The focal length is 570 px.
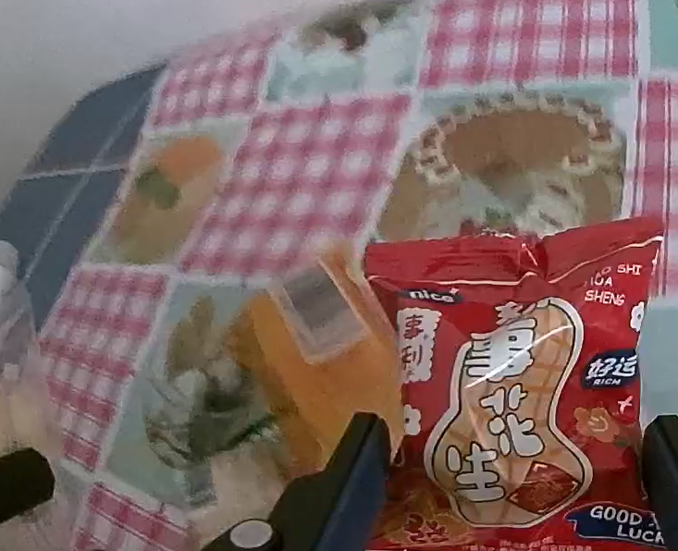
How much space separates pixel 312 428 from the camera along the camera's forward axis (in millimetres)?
181

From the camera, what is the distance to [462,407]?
0.343 feet

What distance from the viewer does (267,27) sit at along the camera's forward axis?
408 millimetres

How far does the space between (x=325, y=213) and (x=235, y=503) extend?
0.151 meters

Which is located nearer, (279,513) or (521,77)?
(279,513)

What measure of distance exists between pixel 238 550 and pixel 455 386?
52mm

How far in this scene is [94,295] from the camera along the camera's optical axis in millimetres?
363

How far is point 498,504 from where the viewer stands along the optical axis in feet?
0.340

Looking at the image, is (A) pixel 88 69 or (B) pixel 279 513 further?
(A) pixel 88 69

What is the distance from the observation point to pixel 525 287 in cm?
11.1

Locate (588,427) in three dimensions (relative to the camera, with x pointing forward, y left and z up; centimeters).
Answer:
(10.4, -4.9, -3.1)

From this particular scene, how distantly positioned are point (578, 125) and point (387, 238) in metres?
0.104

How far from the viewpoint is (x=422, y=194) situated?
0.867 feet

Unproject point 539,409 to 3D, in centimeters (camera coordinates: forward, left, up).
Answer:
(10.4, -3.8, -2.6)

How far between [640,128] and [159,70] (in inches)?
19.45

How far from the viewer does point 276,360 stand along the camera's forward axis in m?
0.197

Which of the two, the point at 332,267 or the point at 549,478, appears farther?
the point at 332,267

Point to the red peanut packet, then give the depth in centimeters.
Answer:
(523, 410), 10.4 centimeters
